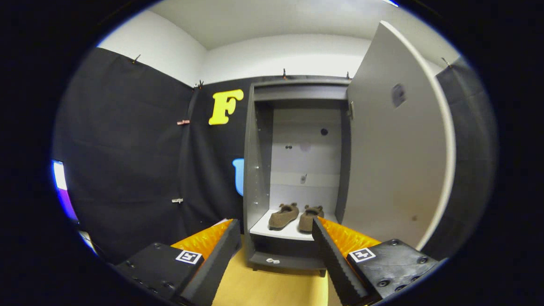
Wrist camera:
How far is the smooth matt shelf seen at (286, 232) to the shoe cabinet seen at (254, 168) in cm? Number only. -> 30.8
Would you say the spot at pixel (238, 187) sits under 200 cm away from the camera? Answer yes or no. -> yes
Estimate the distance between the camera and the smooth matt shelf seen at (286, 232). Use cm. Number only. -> 49.6
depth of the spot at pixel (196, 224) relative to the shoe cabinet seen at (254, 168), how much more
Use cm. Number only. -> 44.9
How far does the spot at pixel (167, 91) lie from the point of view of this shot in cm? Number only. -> 93.4
